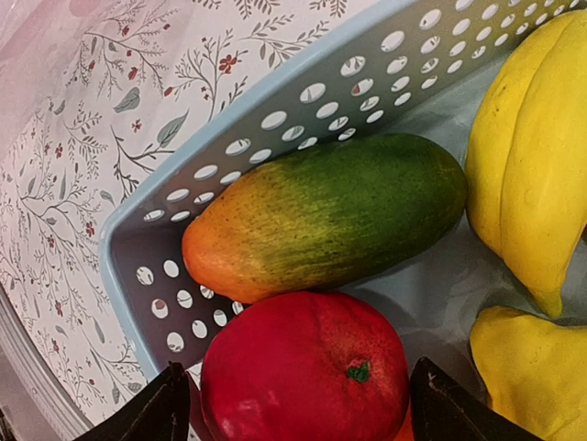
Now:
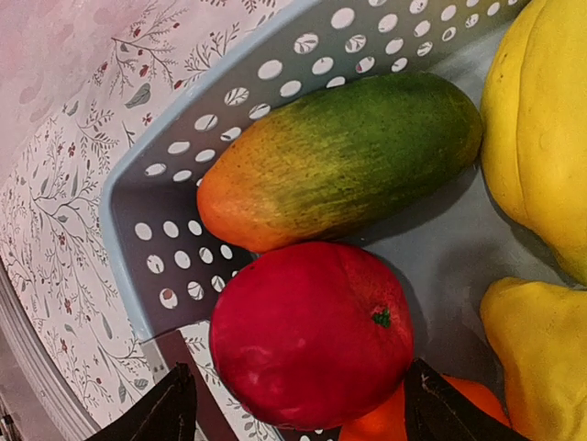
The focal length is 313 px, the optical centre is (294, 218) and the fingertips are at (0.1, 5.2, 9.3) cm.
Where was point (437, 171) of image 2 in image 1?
[422, 236]
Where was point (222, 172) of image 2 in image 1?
[209, 223]
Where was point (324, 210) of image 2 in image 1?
[309, 271]
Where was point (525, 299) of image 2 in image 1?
[513, 332]
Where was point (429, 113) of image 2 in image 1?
[419, 181]
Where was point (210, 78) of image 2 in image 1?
[211, 134]
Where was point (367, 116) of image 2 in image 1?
[359, 181]
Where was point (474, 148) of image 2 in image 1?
[460, 209]
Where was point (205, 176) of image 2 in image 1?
[192, 226]
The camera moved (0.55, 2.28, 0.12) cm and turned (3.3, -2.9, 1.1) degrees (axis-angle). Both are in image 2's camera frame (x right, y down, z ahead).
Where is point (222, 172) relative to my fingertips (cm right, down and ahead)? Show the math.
In image 1: (209, 223)
Lens distortion: small
Without the rotation = (209, 223) rotated by (-3.3, 2.9, -1.1) degrees = (226, 242)
Shift in y = 242 - 172 = 70 px
Pixels from centre = 242 - 218 = 24 px
Depth = (focal length * move down - pixels from centre * move ahead) / shift = (313 * 2.28 - 24 * 0.12) / 70 = (713.64 - 2.88) / 70 = 710.76 / 70 = 10.2 cm
Right of the camera = (x - centre x) * depth / focal length = (222 - 294) * 10.2 / 313 = -2.3 cm
Down from the camera = (y - centre y) * depth / focal length = (172 - 218) * 10.2 / 313 = -1.5 cm
From the fingertips = (right, down, depth) - fingertips = (-2.3, -1.5, 10.2) - (0.1, 5.2, 9.3) = (-2.4, -6.7, 0.9) cm
Between the fingers? no
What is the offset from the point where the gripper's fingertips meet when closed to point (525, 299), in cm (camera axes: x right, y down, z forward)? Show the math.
In image 1: (513, 332)
Lens distortion: too large to triangulate
Depth ~ 9.6 cm
Right of the camera ~ 9.0 cm
Down from the camera ~ 3.2 cm
From the fingertips = (right, down, depth) - fingertips = (9.0, 3.2, 9.6) - (0.1, 5.2, 9.3) = (8.9, -2.0, 0.3) cm
Between the fingers? no
